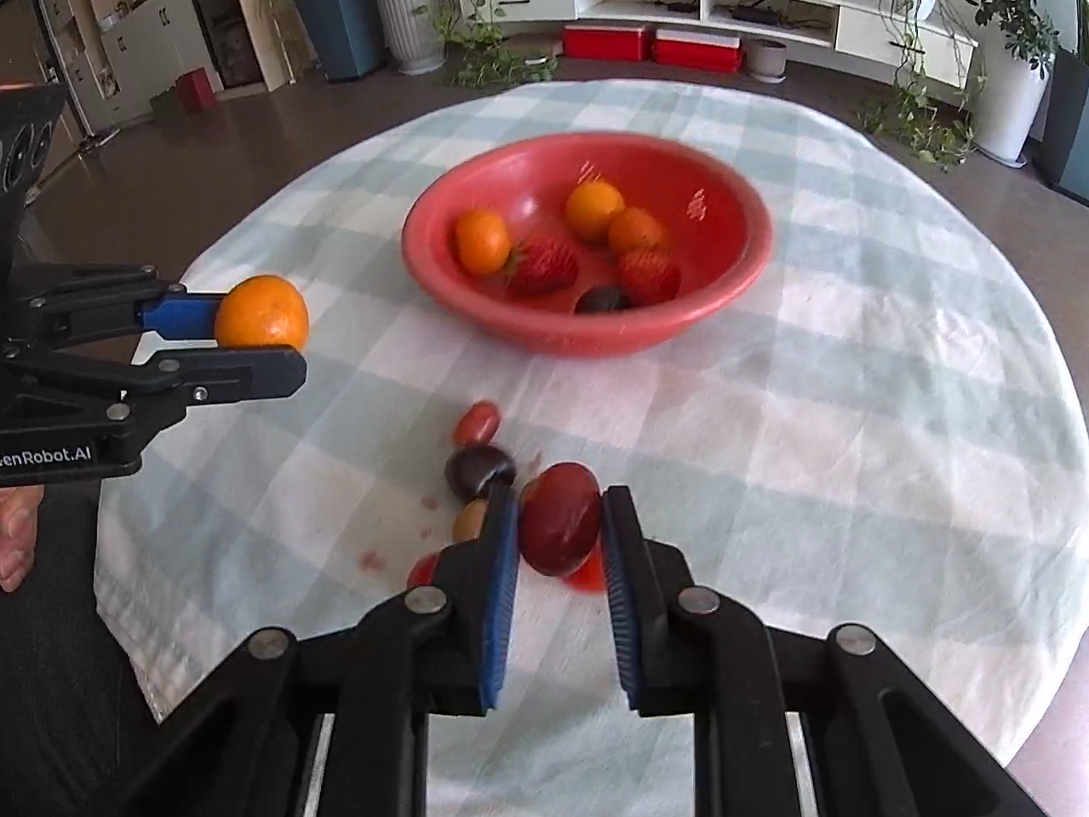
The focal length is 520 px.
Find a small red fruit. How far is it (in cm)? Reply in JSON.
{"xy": [477, 422], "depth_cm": 23.7}
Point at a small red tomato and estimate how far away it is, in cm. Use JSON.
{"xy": [559, 516], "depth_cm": 11.5}
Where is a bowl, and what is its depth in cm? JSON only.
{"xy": [742, 282], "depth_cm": 21.5}
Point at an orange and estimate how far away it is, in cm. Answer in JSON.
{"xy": [261, 312], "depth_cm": 15.6}
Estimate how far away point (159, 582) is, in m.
0.195
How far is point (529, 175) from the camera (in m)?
0.329
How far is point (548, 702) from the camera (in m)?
0.166
